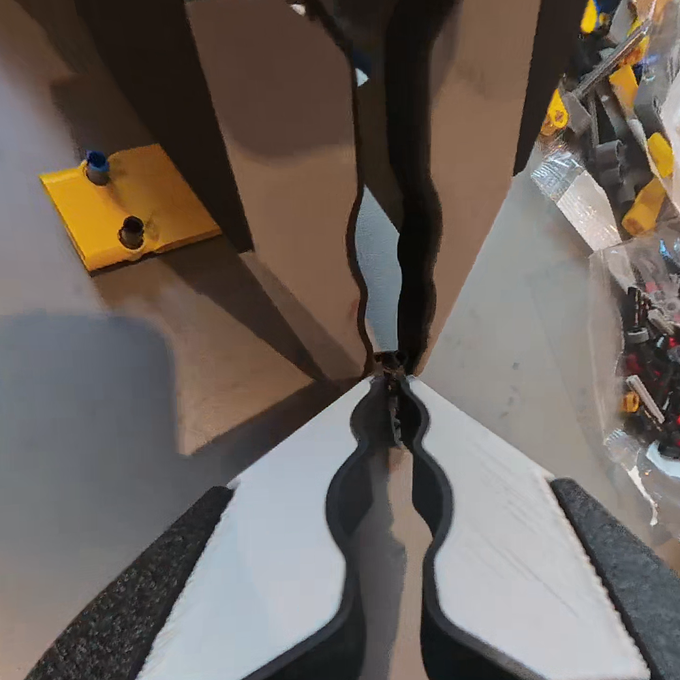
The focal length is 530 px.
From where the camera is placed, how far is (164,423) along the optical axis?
0.15 metres

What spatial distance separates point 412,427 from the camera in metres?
0.12

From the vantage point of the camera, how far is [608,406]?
0.19 m

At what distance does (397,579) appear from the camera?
0.512 feet

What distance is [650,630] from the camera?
0.196 feet

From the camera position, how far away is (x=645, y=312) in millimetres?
199

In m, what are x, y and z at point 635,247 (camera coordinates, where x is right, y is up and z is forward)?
(0.109, 0.032, 0.189)

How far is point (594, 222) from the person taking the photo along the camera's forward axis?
20.6 cm

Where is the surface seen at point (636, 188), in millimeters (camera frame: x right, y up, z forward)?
(124, 60, 219)

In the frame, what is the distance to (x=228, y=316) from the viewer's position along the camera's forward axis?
16.4 cm

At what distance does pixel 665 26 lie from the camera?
0.709ft
